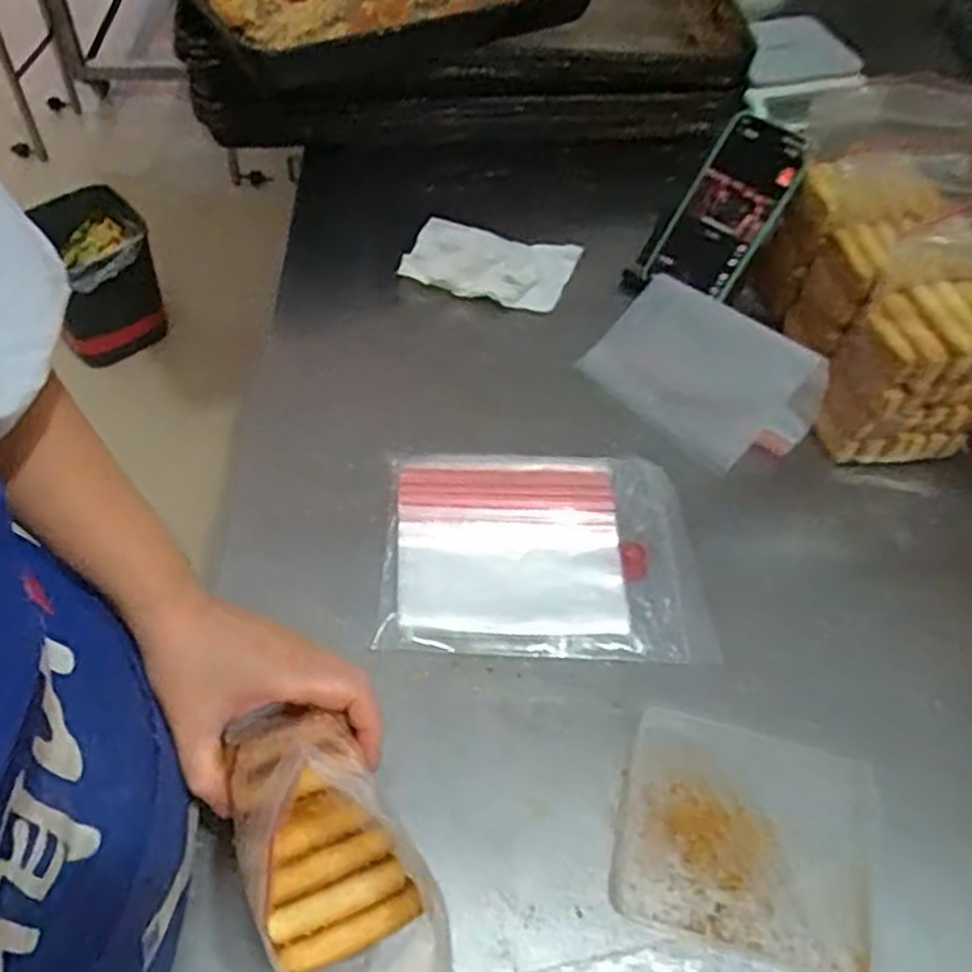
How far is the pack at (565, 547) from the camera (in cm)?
61.8
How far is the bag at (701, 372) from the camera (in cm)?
69.4
